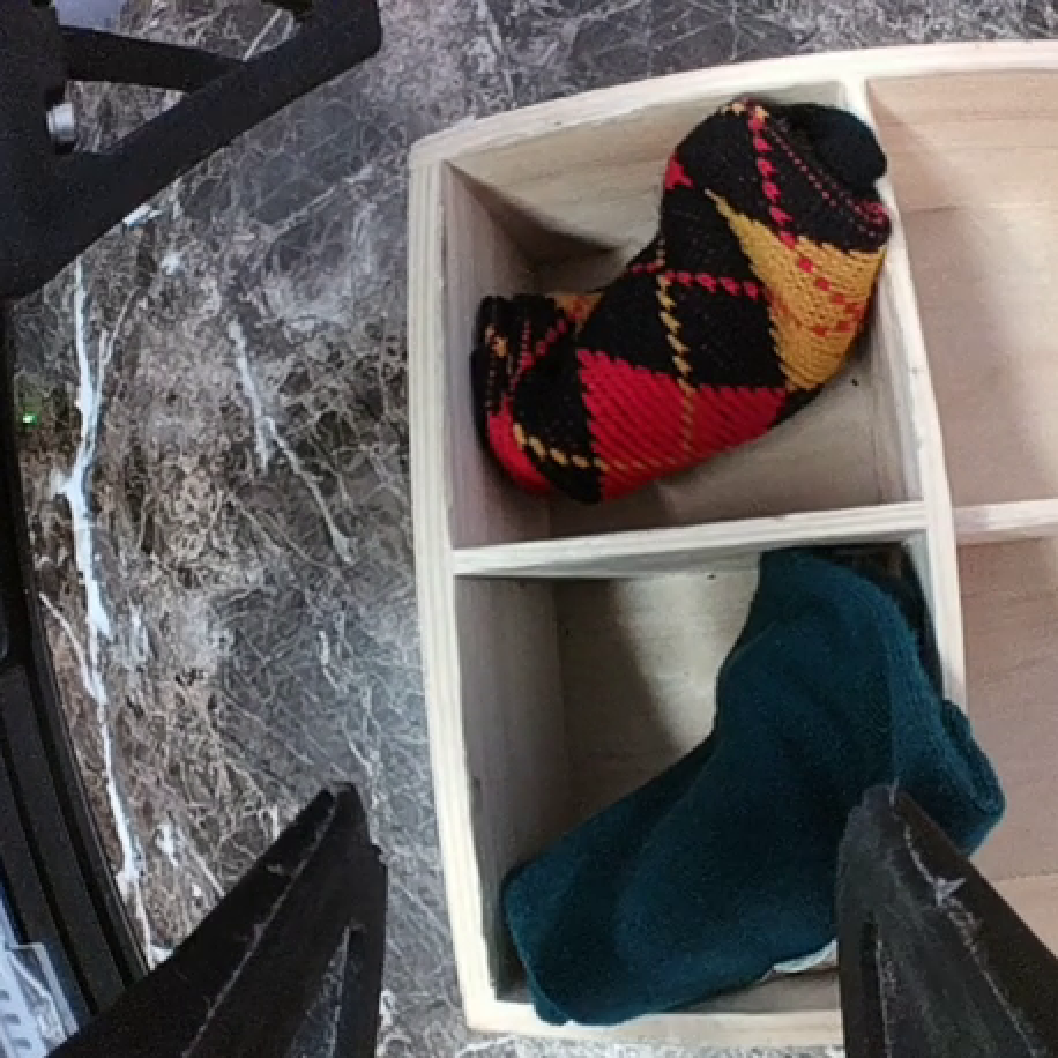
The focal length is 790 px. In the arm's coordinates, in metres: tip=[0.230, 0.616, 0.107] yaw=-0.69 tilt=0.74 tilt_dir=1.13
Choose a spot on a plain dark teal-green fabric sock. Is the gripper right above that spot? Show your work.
Plain dark teal-green fabric sock: pixel (691, 888)
Going straight down, the gripper lands at: (673, 777)
Gap right in the image ≈ 0.004 m
Gap up in the image ≈ -0.013 m
Image right, in the arm's axes = (cos(yaw), sin(yaw)) = (cos(-0.69), sin(-0.69)) = (0.771, -0.637)
Image up, in the arm's axes = (-sin(yaw), cos(yaw)) = (0.637, 0.771)
Move = gap right * image right + gap up * image up = 0.004 * (0.771, -0.637) + (-0.013) * (0.637, 0.771) = (-0.005, -0.013) m
Target = tip + move = (0.230, 0.616) + (-0.005, -0.013) = (0.225, 0.603) m
Length of the move = sqrt((-0.005)^2 + (-0.013)^2) = 0.014 m
Lined up (within 0.02 m)? 0.014 < 0.02, so yes
